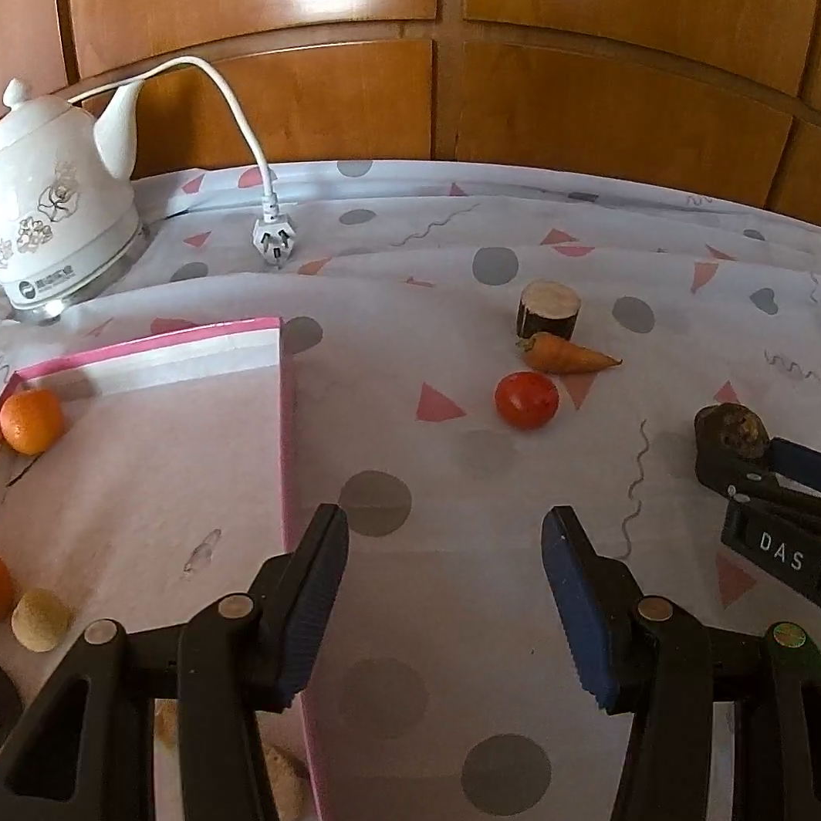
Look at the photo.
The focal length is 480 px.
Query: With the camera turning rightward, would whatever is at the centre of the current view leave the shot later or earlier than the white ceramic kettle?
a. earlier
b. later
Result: b
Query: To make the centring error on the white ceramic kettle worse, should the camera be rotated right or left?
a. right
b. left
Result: a
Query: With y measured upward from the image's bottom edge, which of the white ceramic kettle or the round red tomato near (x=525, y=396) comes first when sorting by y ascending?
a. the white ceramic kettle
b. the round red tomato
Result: b
